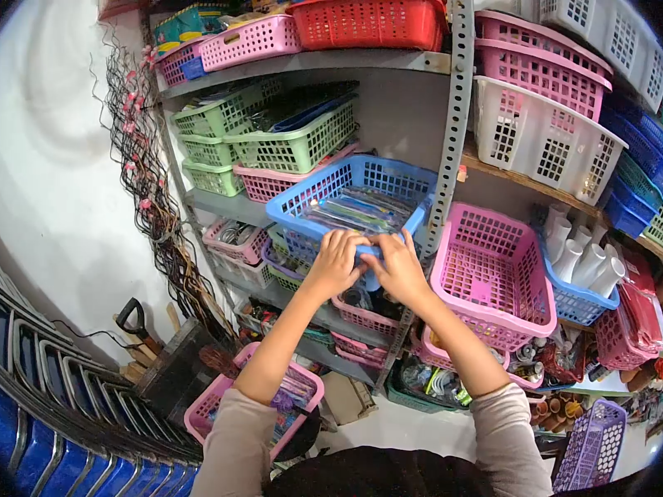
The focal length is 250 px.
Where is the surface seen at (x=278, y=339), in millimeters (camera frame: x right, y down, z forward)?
(-89, 154, 404)

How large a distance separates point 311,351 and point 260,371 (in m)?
1.042

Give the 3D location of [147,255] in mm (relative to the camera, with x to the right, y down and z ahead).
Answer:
(-741, 28, 832)

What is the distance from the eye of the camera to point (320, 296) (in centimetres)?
41.9

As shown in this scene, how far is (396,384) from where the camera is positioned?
3.766ft

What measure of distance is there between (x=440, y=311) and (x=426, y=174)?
0.471 metres

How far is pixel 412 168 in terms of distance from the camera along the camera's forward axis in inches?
27.56

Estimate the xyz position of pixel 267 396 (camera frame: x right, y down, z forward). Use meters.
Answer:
(-0.113, 0.263, 0.385)

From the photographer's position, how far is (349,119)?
0.790 metres

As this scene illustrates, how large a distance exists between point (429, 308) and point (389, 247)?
0.364ft

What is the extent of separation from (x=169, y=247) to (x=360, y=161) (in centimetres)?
83.0

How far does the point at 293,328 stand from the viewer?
1.341 ft

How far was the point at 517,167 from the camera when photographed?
37.0 cm

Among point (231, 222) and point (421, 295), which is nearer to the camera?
point (421, 295)

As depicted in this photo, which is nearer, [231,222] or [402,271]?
[402,271]

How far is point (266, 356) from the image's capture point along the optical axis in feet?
1.309

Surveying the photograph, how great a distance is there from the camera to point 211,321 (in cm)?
123.0

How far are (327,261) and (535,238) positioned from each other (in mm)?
640

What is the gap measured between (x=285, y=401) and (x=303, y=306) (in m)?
0.409

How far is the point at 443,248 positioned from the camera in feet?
1.749
